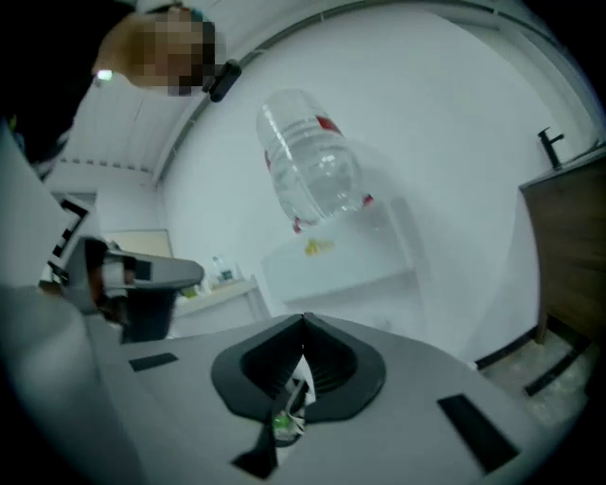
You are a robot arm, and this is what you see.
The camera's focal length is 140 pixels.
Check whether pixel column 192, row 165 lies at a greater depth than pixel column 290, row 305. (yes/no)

yes

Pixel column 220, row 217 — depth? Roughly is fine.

88cm

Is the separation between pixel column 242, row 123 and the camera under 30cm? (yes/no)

no

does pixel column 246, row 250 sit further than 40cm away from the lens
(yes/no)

yes

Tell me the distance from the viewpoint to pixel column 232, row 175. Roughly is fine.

82cm

